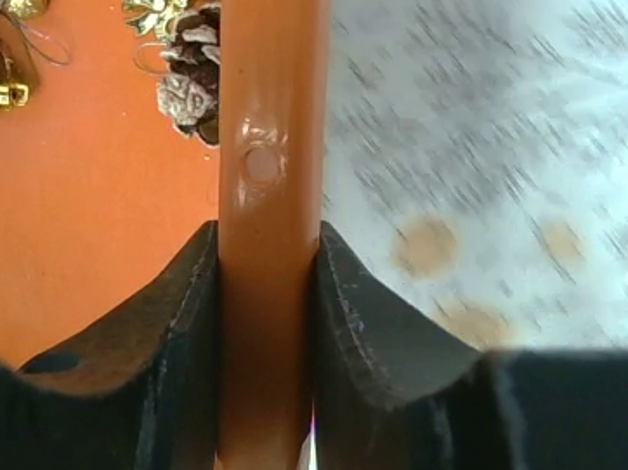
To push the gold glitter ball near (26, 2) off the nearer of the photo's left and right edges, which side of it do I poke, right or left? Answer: right
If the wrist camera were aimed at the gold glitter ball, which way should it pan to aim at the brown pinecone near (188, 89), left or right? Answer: right
